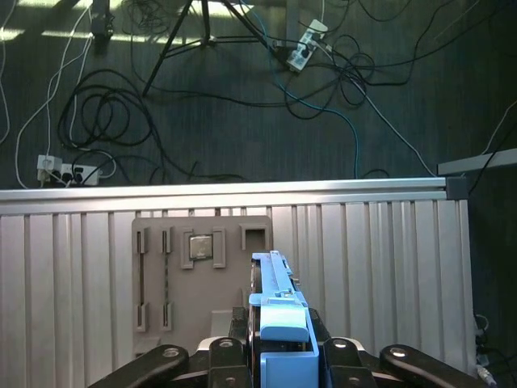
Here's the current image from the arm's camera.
(1) What does the small square chip at (200, 247) measure across (cm)? A rough figure will do.
Solution: 3
(2) Of the two, the ribbed worktop at (388, 267) and the power strip at (68, 171), which is closest to the camera?
Solution: ribbed worktop
(3) Tell me the distance from the camera to the disk at (278, 295). (in cm) A rough figure will do.
Solution: 13
(4) How far away from the viewer does the grey fixture at (158, 267) sit (cm)? A rough figure will do.
Solution: 47
(5) Depth estimate for the small square chip at (200, 247), please. (in cm) A rough figure will do.
Solution: 47
